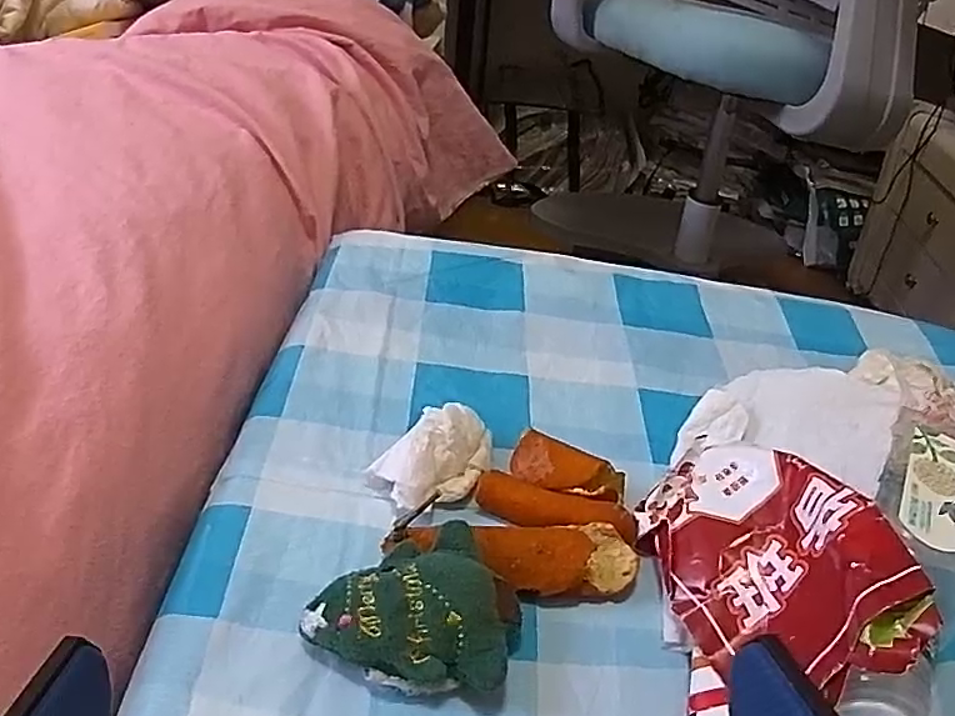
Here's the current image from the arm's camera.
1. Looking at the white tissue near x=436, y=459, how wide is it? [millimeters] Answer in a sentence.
The width across the white tissue near x=436, y=459 works out to 35 millimeters.
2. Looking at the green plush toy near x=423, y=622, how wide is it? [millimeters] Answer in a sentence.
The width across the green plush toy near x=423, y=622 works out to 54 millimeters.
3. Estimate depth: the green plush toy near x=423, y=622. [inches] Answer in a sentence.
The green plush toy near x=423, y=622 sits 9.4 inches from the camera.
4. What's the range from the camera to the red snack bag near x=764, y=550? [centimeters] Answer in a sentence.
The distance from the camera to the red snack bag near x=764, y=550 is 25.7 centimeters.
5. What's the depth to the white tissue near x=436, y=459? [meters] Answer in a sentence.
The white tissue near x=436, y=459 is at a depth of 0.310 meters.
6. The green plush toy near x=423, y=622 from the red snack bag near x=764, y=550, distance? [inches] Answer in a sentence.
The estimated distance from the red snack bag near x=764, y=550 to the green plush toy near x=423, y=622 is 5.0 inches.
